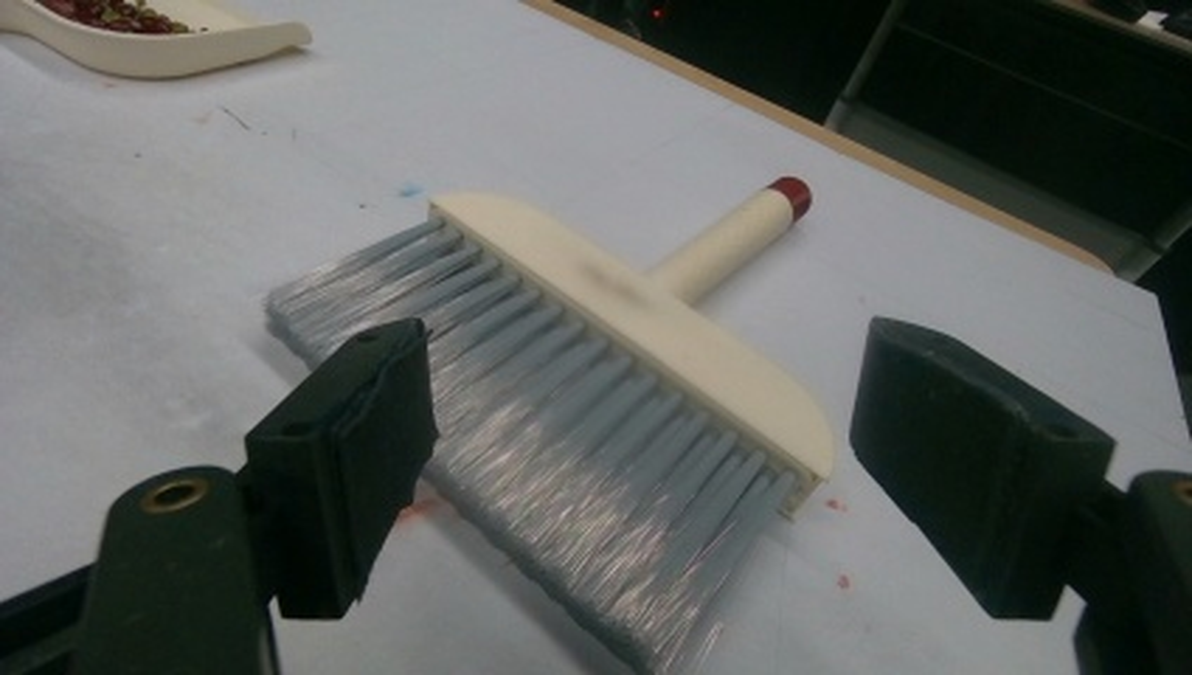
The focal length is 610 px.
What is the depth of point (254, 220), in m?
0.222
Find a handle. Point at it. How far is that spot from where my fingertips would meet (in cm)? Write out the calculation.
Where the fingertips would meet: at (643, 372), depth: about 11.2 cm
Handle: at (692, 271), depth: about 23.6 cm
Forward = object depth - fingertip depth = 23.6 - 11.2 = 12.4 cm
Right of the fingertips: about 2.9 cm
Down from the fingertips: about -3.2 cm
Distance = sqrt(forward^2 + right^2 + down^2) = sqrt(12.4^2 + 2.9^2 + (-3.2)^2) = 13.1 cm
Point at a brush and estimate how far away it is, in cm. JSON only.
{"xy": [633, 442], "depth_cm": 16.9}
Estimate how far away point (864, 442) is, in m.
0.095
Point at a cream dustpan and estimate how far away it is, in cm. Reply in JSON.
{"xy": [229, 40], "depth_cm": 28.8}
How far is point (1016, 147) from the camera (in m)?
1.404
